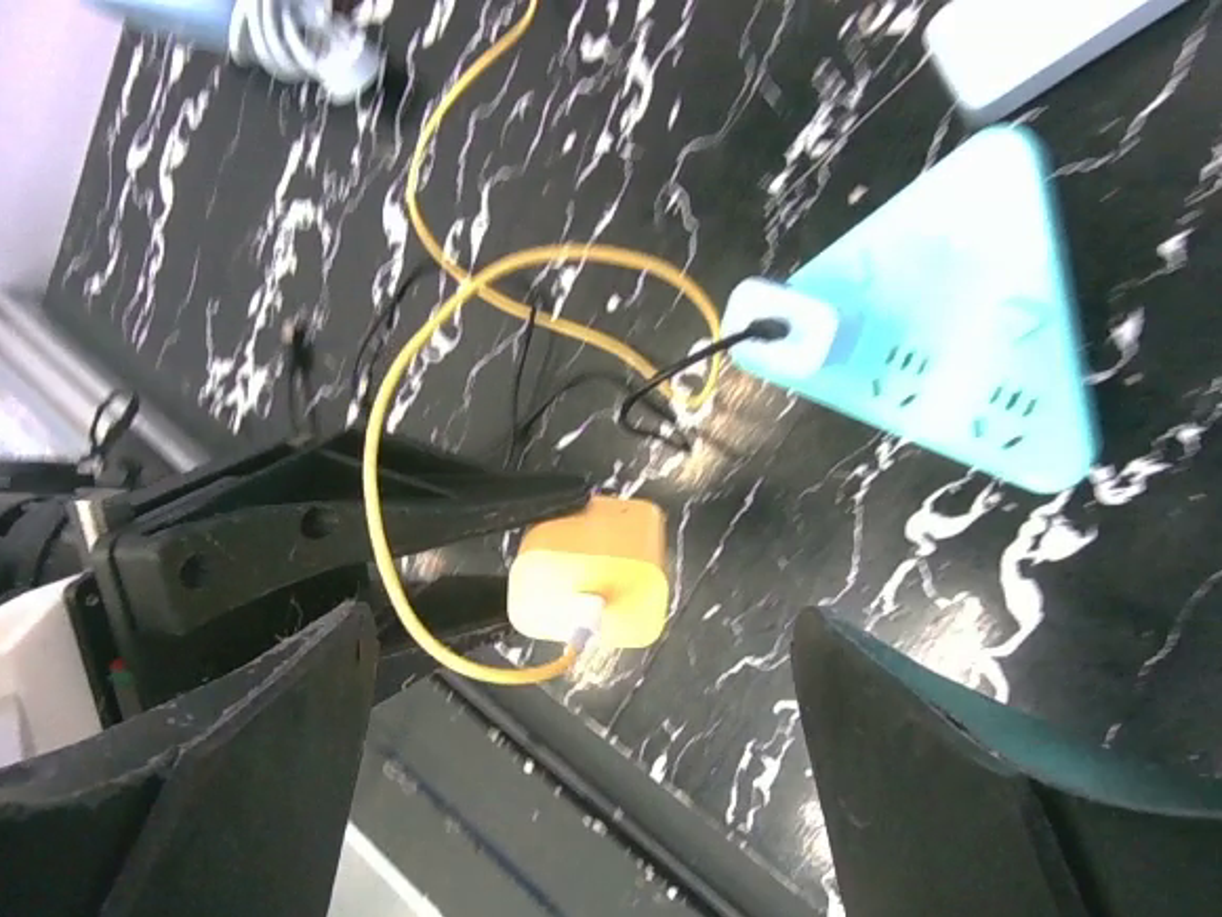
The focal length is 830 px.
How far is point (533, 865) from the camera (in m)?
0.46
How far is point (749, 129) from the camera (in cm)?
38.6
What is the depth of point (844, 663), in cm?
11.6
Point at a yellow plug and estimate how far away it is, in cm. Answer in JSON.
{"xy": [587, 558], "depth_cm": 21.8}
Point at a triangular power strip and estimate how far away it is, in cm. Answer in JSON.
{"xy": [932, 316], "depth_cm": 31.6}
